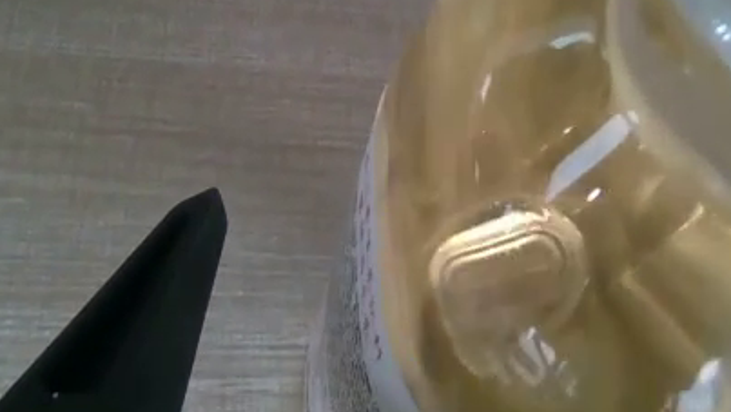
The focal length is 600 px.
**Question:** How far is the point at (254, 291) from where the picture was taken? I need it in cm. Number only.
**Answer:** 19.0

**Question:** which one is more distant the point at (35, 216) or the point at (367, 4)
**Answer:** point at (367, 4)

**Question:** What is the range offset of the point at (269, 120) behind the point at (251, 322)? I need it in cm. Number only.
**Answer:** 3.7

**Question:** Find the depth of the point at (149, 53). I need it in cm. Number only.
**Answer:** 22.5

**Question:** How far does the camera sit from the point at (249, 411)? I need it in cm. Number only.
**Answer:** 17.2

